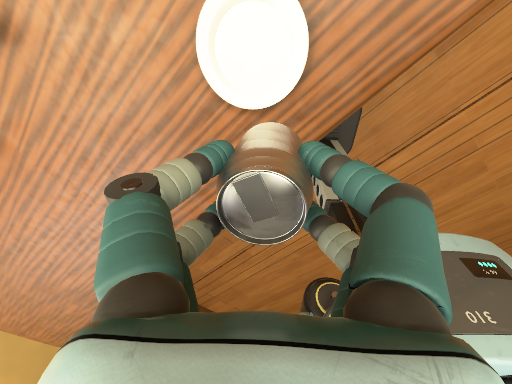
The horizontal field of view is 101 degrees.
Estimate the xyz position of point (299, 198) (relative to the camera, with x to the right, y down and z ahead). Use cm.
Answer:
(2.0, 0.3, 9.6)

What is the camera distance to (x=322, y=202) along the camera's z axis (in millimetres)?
894

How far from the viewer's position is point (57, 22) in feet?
1.458

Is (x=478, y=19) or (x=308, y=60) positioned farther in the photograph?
(x=478, y=19)

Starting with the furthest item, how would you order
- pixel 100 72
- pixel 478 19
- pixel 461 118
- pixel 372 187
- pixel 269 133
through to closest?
pixel 461 118
pixel 478 19
pixel 100 72
pixel 269 133
pixel 372 187

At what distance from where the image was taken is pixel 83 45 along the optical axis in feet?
1.529

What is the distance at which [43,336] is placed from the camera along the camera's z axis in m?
1.490

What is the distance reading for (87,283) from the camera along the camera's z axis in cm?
104.8

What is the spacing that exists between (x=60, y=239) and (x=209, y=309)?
9.563ft

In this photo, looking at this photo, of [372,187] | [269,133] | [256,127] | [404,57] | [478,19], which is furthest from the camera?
[478,19]

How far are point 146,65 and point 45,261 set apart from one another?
1.040 meters

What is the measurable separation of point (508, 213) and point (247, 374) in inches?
118.76

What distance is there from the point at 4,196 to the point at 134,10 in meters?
0.803

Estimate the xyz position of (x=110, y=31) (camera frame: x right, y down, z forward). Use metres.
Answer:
(-0.310, -0.342, 0.449)

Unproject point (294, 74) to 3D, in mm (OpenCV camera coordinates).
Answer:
(85, -260, 466)

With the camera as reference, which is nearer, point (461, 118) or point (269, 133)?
point (269, 133)

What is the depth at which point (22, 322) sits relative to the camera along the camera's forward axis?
4.475ft

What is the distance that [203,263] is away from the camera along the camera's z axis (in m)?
2.594

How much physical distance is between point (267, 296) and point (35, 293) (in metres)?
2.463

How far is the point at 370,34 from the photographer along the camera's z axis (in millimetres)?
432

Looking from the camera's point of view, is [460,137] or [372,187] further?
[460,137]

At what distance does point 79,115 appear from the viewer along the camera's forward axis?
55.8 centimetres

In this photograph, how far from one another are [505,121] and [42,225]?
273.3cm
